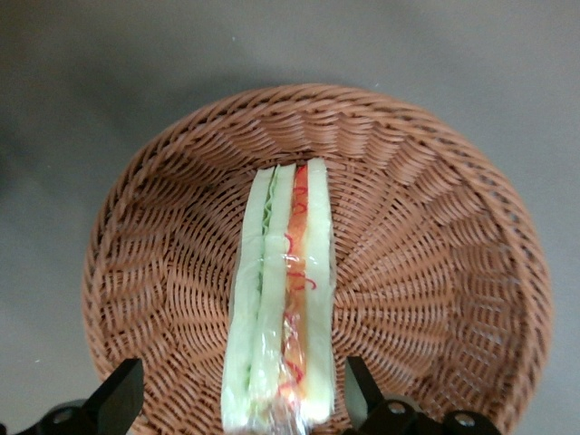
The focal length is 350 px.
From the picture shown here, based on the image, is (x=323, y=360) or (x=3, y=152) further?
(x=3, y=152)

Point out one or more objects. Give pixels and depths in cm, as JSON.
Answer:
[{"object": "basket", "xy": [434, 273], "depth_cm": 25.0}, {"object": "sandwich", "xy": [280, 289], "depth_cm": 18.2}]

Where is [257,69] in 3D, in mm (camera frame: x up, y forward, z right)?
(106, 244, -24)

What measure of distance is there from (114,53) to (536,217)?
1.052 feet

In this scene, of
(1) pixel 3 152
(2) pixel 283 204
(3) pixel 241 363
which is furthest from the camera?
(1) pixel 3 152

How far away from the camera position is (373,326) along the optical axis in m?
0.262

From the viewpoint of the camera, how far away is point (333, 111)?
19.9cm

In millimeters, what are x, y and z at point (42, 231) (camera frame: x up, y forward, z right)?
(-7, 273, -196)

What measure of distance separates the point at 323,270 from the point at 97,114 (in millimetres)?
202

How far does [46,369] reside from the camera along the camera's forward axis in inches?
11.63

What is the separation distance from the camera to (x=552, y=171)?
24.2cm

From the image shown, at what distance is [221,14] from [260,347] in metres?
0.216

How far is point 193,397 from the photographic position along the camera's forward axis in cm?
25.9

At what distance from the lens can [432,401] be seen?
0.839ft

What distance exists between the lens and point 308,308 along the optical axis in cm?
18.1

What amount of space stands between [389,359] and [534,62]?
0.228 m

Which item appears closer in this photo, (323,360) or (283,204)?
(323,360)

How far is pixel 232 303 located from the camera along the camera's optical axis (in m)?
0.196
